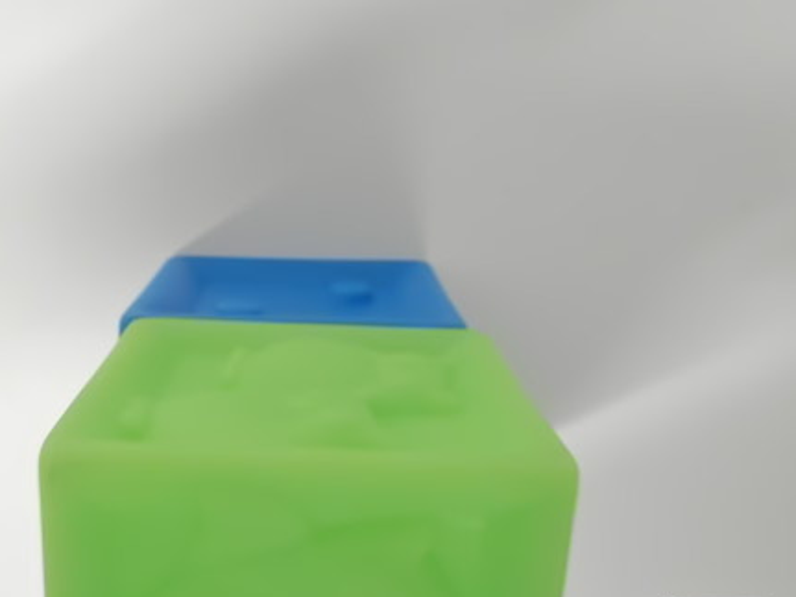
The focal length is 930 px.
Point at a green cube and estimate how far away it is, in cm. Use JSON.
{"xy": [307, 525], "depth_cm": 9.6}
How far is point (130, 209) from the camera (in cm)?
19.1
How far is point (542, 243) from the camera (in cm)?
19.2
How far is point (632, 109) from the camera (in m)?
0.184
